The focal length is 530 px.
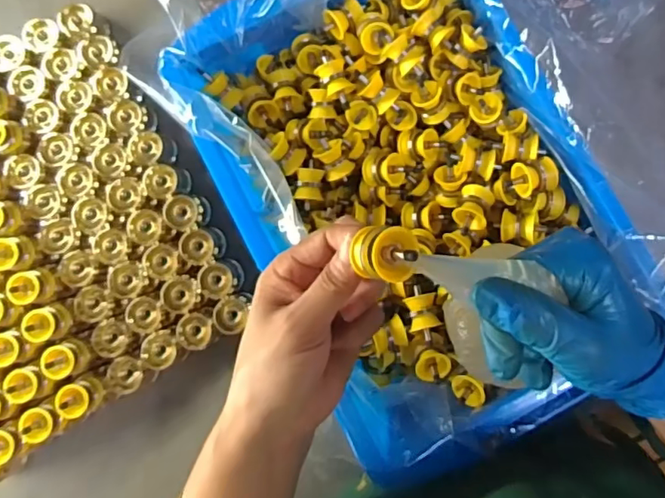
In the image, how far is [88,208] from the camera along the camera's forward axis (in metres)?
0.48

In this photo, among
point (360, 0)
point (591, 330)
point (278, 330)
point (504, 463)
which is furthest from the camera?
point (360, 0)

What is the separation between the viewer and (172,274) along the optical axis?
47.8 centimetres

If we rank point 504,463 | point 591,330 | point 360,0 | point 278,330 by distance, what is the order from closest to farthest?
point 591,330 < point 278,330 < point 504,463 < point 360,0

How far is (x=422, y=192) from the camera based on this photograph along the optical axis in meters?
0.41

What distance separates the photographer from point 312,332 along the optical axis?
270 millimetres

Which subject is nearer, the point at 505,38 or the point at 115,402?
the point at 505,38

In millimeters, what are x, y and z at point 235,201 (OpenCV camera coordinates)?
(-65, -36, 382)

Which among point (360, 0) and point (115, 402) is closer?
point (360, 0)

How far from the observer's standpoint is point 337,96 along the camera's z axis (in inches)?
15.45

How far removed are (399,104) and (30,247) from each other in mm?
323

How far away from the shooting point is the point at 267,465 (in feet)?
0.99

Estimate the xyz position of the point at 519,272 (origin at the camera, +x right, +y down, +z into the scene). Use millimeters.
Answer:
(85, 9, 235)

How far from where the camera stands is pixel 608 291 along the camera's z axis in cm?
23.2

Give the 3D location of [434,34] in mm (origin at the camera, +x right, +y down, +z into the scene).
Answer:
(75, -158, 365)

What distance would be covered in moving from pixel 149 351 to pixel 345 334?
239 millimetres

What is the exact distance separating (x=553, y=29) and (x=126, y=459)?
51.5 cm

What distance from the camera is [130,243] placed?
478 millimetres

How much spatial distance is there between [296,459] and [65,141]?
33.6cm

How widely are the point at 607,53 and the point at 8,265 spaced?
52.7 centimetres

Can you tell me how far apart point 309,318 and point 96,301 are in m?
0.28

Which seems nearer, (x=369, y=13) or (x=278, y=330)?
(x=278, y=330)

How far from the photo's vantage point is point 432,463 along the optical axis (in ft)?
1.20
